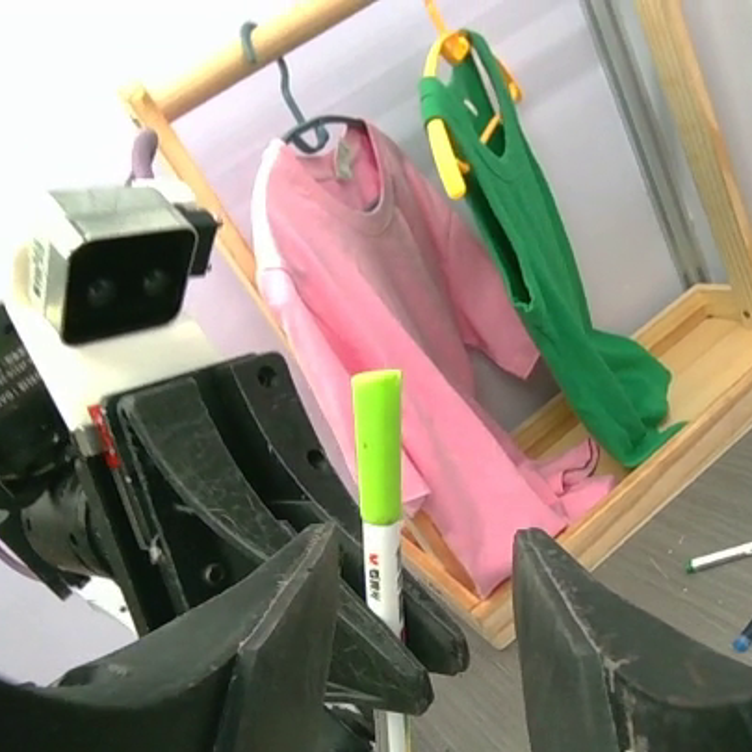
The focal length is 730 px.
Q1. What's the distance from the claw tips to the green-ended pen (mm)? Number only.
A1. 43

